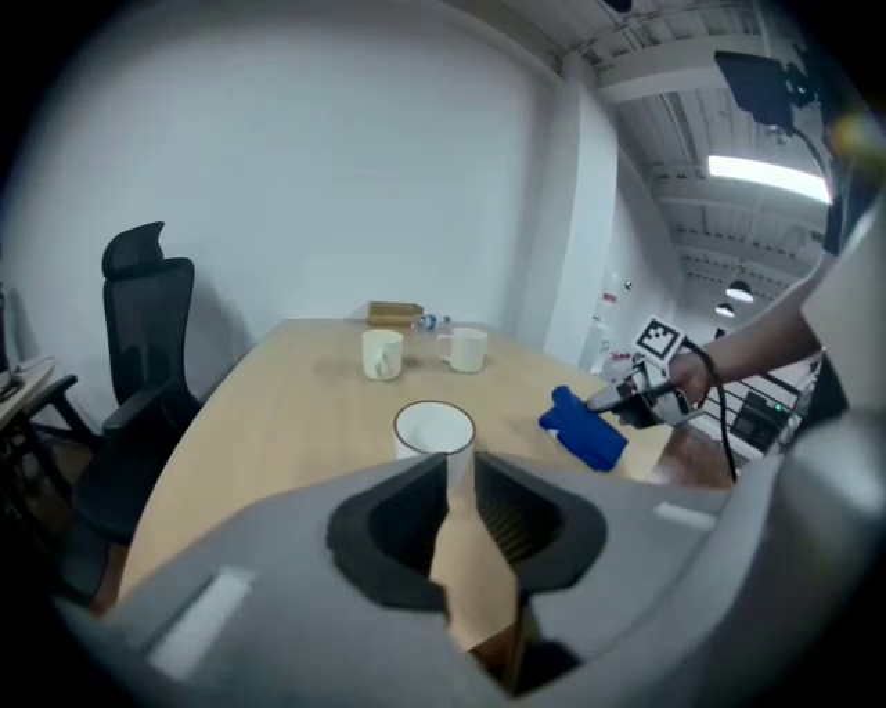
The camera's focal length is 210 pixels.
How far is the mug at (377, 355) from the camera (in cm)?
42.5
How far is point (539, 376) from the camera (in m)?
0.56
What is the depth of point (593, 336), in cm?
145.4
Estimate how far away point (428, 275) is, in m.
0.95
